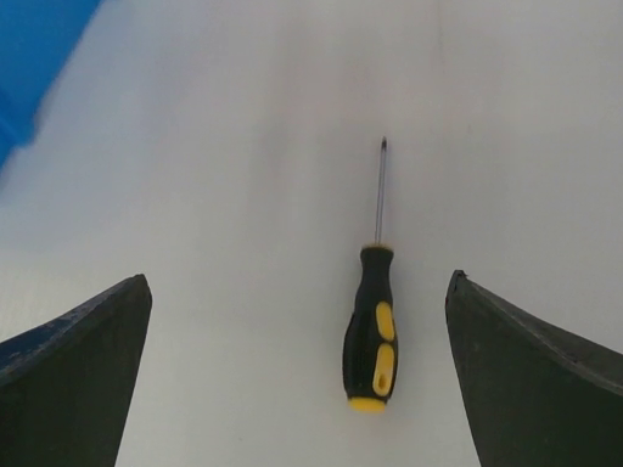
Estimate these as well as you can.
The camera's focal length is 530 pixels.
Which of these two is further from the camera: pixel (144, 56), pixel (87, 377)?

pixel (144, 56)

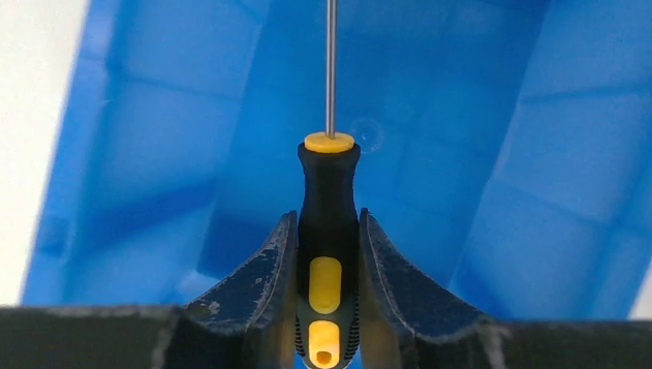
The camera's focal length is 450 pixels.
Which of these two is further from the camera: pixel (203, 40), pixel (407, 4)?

pixel (407, 4)

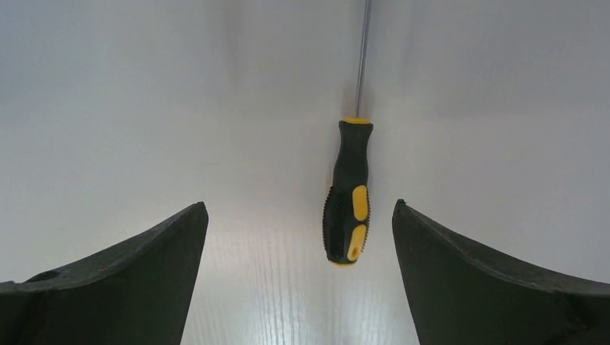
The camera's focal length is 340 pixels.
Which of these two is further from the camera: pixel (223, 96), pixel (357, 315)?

pixel (357, 315)

